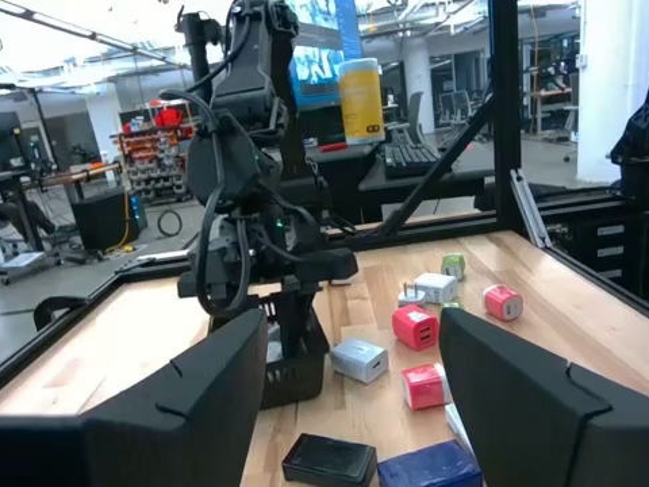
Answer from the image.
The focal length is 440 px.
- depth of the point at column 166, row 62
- around 173.6 in
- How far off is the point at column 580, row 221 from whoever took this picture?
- around 29.8 in
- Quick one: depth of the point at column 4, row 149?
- around 136.7 in
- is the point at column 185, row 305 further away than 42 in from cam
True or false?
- false
